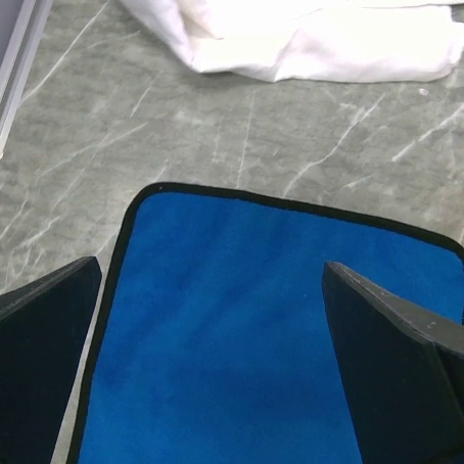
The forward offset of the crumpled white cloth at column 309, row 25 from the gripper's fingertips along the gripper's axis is twenty-four centimetres.
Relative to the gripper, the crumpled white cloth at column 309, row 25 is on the right.
